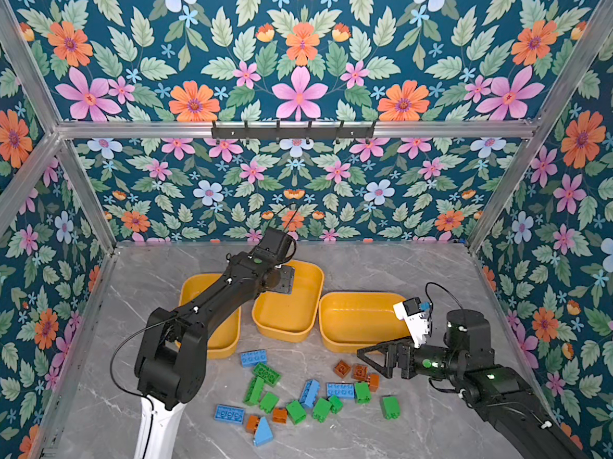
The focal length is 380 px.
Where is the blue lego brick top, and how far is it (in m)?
(251, 358), 0.956 m
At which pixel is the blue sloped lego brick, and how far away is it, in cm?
(263, 435), 83.0 cm
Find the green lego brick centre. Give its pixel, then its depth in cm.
(361, 389), 89.6 cm
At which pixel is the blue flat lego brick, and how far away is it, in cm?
(340, 390), 89.8 cm
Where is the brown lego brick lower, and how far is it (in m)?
(280, 415), 0.875 m
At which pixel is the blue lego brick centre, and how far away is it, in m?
(309, 393), 0.881 m
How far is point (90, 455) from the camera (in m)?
0.835
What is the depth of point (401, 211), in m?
1.168
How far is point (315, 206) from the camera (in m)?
1.151
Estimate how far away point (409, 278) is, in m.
1.135
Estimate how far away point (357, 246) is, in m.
1.217
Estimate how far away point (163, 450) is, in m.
0.622
